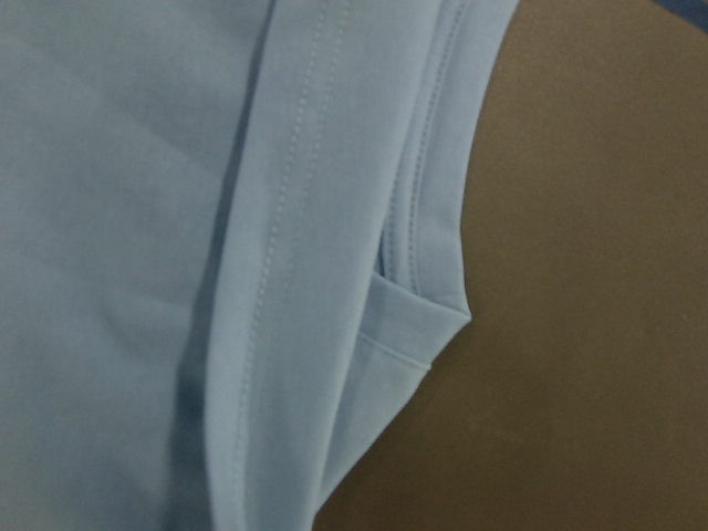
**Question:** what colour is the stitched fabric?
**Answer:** light blue

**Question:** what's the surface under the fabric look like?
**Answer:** plain, flat and brown

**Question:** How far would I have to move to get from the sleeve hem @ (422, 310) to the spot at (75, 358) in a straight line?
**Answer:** 0.094 m or so.

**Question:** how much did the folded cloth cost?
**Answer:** Can't tell the price of the cloth from a photo.

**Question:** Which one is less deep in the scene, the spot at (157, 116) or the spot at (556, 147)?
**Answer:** The nearer one is the spot at (157, 116).

